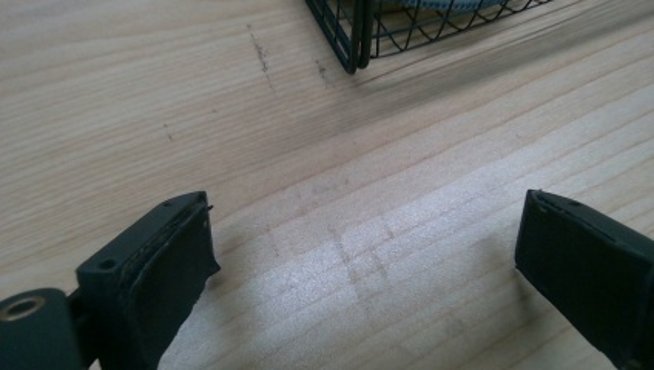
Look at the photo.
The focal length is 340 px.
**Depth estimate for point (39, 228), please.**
In camera coordinates, point (39, 228) has a depth of 114 millimetres.

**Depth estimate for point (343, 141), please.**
In camera coordinates, point (343, 141) has a depth of 122 millimetres.

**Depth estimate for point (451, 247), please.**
In camera coordinates, point (451, 247) has a depth of 104 millimetres.

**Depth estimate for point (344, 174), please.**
In camera coordinates, point (344, 174) has a depth of 116 millimetres.

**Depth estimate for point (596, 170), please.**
In camera coordinates, point (596, 170) has a depth of 112 millimetres.

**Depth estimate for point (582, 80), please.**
In camera coordinates, point (582, 80) has a depth of 126 millimetres.

